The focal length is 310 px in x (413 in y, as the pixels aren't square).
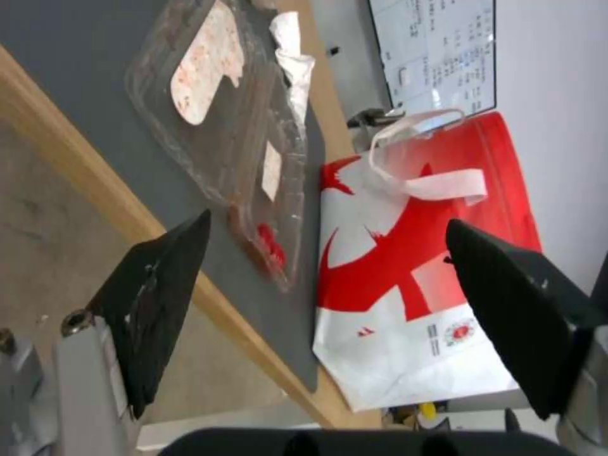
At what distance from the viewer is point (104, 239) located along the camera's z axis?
923mm

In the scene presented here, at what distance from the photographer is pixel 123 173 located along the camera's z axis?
19.2 cm

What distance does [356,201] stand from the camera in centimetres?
46.9

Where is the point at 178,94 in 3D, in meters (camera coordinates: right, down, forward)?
(-0.098, -0.080, 0.242)

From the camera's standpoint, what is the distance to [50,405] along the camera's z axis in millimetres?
66

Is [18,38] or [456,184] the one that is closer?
[18,38]

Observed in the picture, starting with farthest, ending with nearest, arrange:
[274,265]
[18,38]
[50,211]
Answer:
[50,211] → [274,265] → [18,38]

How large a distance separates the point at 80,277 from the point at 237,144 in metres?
0.792

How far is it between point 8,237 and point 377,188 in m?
0.837

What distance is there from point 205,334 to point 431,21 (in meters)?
2.753

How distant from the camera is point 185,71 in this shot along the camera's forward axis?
0.822ft

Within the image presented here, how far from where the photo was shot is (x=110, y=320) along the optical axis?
7.2 cm

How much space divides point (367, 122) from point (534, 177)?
6.764 ft

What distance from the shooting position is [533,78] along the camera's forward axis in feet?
8.955

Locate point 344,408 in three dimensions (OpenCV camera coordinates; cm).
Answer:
(6.9, 22.2, 50.8)

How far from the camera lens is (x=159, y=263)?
0.284 ft

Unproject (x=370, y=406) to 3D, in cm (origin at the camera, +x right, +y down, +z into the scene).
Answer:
(11.1, 21.9, 50.5)

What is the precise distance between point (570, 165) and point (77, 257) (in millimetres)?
4080

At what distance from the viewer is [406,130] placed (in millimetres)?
448

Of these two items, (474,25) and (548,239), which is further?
(548,239)

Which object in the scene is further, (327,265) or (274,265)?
(327,265)

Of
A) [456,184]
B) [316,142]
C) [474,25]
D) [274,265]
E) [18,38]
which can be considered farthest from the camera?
[474,25]

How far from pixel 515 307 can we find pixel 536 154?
384.3cm
